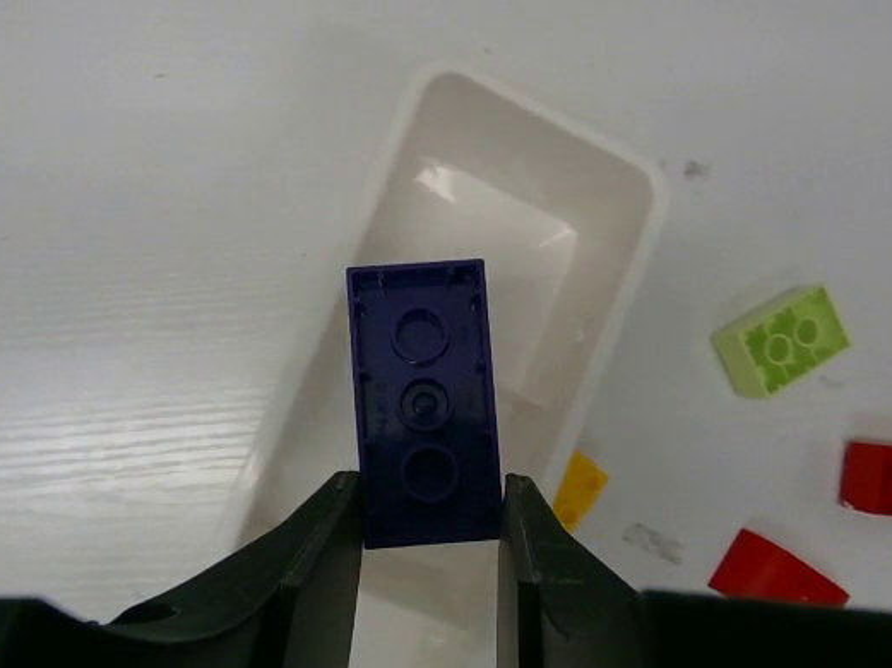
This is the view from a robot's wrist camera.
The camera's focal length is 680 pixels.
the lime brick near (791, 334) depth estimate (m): 0.289
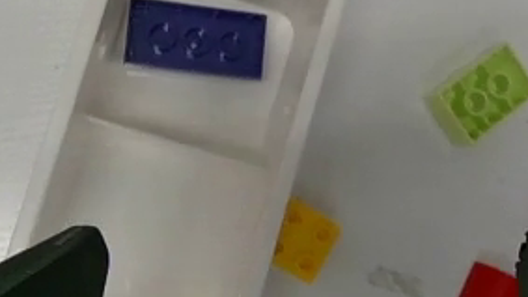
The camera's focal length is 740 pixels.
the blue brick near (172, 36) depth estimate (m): 0.341
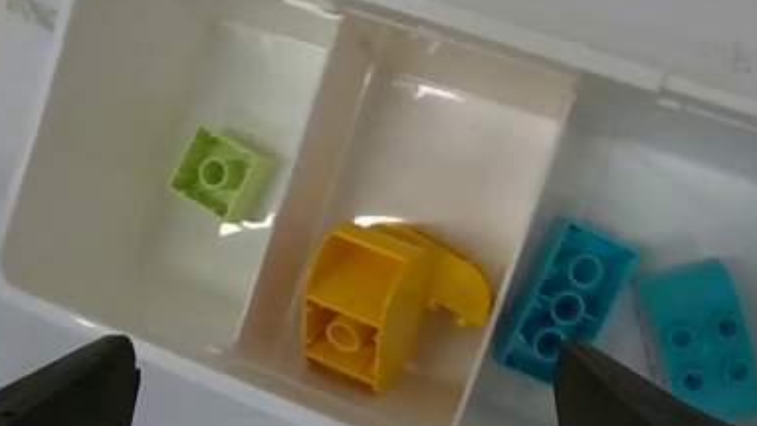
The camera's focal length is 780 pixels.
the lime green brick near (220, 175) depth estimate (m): 0.342
